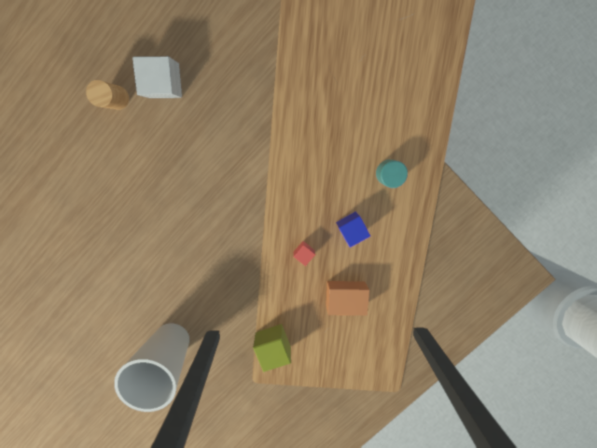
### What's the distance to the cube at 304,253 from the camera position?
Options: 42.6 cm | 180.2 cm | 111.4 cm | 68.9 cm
42.6 cm

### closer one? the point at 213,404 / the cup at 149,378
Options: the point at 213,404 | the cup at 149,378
the cup at 149,378

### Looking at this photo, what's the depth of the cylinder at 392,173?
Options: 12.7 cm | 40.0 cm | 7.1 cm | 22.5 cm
40.0 cm

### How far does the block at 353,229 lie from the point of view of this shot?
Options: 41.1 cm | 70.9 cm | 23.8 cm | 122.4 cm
41.1 cm

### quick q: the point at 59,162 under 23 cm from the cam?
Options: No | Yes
No

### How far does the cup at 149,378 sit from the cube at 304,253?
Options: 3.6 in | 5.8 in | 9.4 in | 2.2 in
9.4 in

